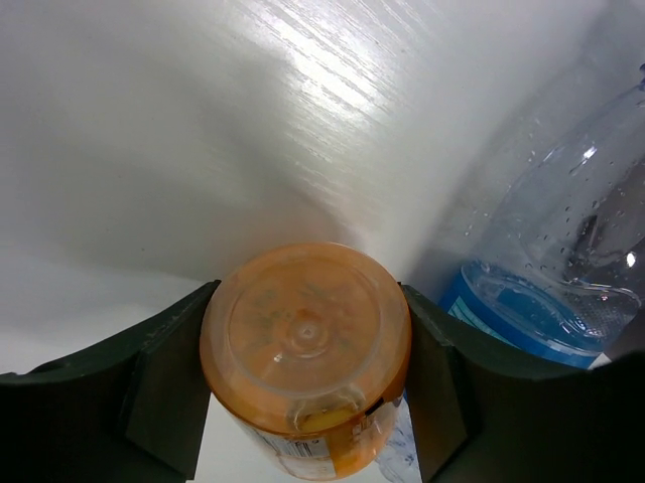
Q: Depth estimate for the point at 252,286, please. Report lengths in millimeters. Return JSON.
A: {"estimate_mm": 120}
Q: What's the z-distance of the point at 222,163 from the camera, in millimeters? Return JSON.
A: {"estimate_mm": 132}
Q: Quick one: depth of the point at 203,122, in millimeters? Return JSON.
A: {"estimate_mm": 123}
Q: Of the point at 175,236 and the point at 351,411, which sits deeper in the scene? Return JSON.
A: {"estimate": "point at 175,236"}
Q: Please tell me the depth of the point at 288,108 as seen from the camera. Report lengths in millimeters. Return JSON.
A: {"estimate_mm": 128}
